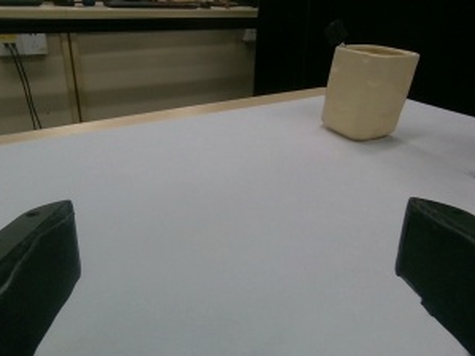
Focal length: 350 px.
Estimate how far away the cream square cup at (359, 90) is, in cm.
43.1
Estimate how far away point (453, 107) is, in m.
0.923
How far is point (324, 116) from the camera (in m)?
0.480
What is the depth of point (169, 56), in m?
1.589
